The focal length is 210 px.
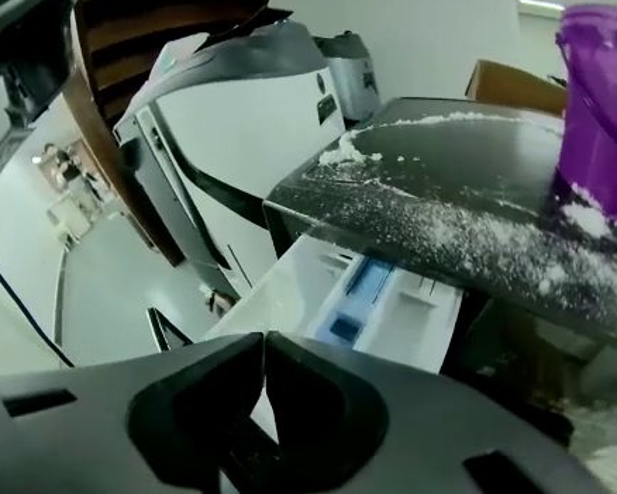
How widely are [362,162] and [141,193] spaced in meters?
1.453

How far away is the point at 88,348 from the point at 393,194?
2.085 meters

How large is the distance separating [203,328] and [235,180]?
982 millimetres

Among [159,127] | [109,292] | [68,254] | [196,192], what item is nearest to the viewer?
[159,127]

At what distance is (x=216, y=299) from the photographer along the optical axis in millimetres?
1034

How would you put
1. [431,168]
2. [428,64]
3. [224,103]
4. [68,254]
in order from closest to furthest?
1. [431,168]
2. [224,103]
3. [428,64]
4. [68,254]

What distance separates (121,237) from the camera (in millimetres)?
1876

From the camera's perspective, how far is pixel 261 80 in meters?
0.320

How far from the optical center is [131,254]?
1637 millimetres

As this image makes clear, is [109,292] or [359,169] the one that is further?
[109,292]

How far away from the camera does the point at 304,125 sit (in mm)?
435

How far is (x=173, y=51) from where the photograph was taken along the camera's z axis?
0.358 m

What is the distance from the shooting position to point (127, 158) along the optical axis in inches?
18.75

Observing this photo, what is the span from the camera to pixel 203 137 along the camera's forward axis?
0.378m

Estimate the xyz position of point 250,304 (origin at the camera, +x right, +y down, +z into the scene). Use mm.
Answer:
(-53, 54, 189)

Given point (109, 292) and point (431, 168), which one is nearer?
point (431, 168)

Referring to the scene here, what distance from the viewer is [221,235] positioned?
0.577m

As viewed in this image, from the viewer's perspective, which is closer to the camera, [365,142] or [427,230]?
[427,230]

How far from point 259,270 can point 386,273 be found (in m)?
0.492

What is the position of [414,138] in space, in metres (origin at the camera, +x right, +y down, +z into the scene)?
(0.150, -0.143, 0.263)

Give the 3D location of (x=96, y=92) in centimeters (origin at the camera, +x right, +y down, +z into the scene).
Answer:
(-115.5, -87.5, 64.0)

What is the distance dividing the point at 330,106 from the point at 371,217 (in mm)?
485

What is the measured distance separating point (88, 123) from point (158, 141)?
0.967 m
